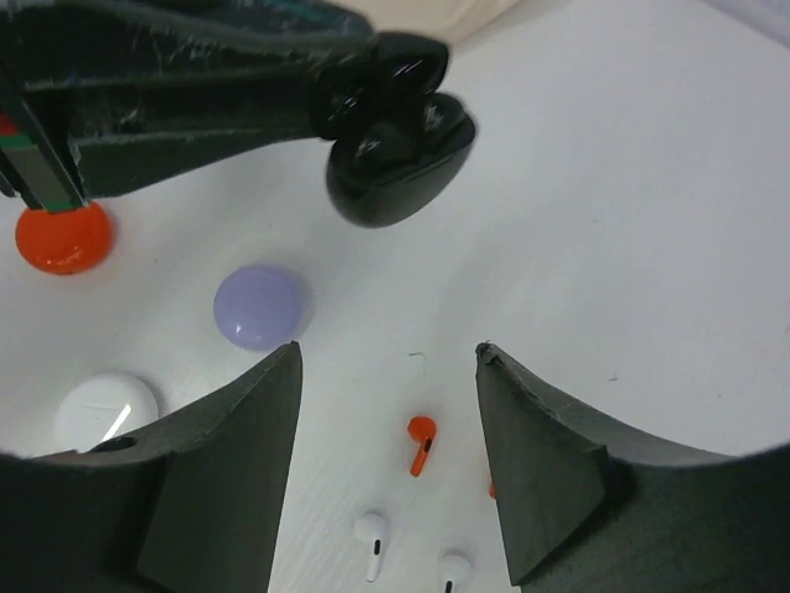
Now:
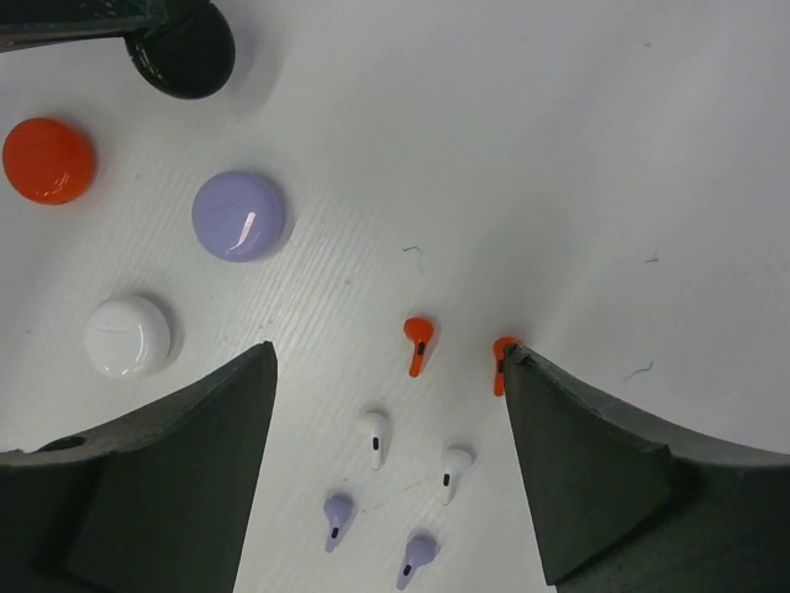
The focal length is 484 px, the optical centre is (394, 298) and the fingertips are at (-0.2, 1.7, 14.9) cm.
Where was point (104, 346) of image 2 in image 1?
[85, 423]
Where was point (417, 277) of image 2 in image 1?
[420, 380]
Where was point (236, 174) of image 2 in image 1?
[266, 268]
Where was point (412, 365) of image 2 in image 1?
[414, 464]
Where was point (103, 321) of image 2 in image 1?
[88, 397]
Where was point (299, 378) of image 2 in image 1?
[297, 478]
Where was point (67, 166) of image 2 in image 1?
[82, 240]
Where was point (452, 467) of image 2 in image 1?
[452, 575]
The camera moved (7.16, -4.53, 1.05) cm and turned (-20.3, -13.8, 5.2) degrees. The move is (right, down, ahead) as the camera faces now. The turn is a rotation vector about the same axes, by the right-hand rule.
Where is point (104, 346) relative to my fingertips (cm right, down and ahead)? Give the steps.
Match in image 1: (85, 423)
Lens distortion: small
Without the rotation = (85, 423) rotated by (20.3, 13.8, -5.2) degrees = (240, 263)
Disparity in x = 240 - 104 = 136 px
Pixels from centre = 240 - 394 = -154 px
Depth = (focal length * move right - pixels from centre * move ahead) / disparity = (484 * 7.16 - (-154) * 1.05) / 136 = (3465.44 - (-161.7)) / 136 = 3627.14 / 136 = 26.7 cm
Right of the camera: about -16.2 cm
Down from the camera: about 2.7 cm
From the fingertips = (right, down, depth) - fingertips = (-16.2, 2.7, 26.7) - (-0.2, 1.7, 14.9) = (-16.0, 1.0, 11.8) cm
Between the fingers? no
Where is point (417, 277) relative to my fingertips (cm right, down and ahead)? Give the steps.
Match in image 1: (420, 380)
Lens distortion: small
Without the rotation = (420, 380) rotated by (20.3, 13.8, -5.2) degrees = (542, 197)
Disparity in x = 542 - 417 = 125 px
Pixels from centre = 542 - 394 = 148 px
Depth = (focal length * move right - pixels from centre * move ahead) / disparity = (484 * 7.16 - 148 * 1.05) / 125 = (3465.44 - 155.4) / 125 = 3310.04 / 125 = 26.5 cm
Right of the camera = (x - centre x) * depth / focal length = (417 - 394) * 26.5 / 484 = 1.3 cm
Down from the camera = (y - centre y) * depth / focal length = (277 - 298) * 26.5 / 484 = -1.1 cm
From the fingertips = (right, down, depth) - fingertips = (1.3, -1.1, 26.5) - (-0.2, 1.7, 14.9) = (1.5, -2.8, 11.6) cm
Between the fingers? no
